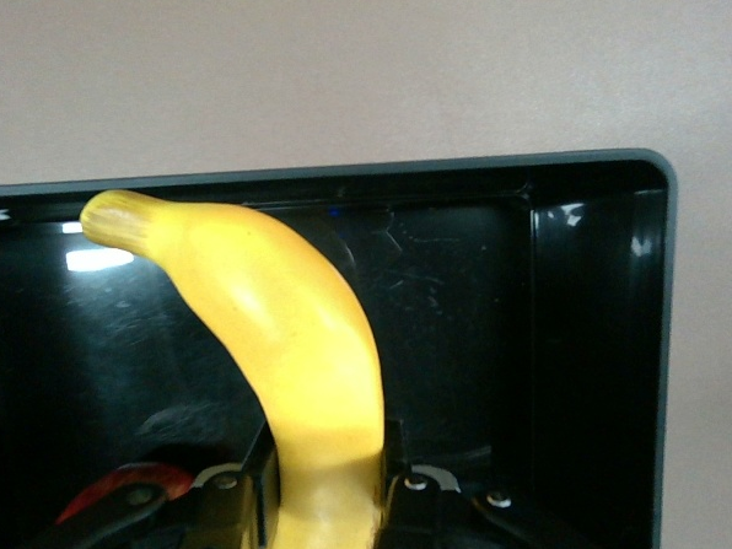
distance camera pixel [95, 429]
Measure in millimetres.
262 mm
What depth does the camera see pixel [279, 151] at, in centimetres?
24.8 cm
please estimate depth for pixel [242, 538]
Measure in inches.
3.5 in
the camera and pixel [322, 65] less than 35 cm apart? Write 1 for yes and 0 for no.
1
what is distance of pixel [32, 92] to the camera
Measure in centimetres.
24.0 cm
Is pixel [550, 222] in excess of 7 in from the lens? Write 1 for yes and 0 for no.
1
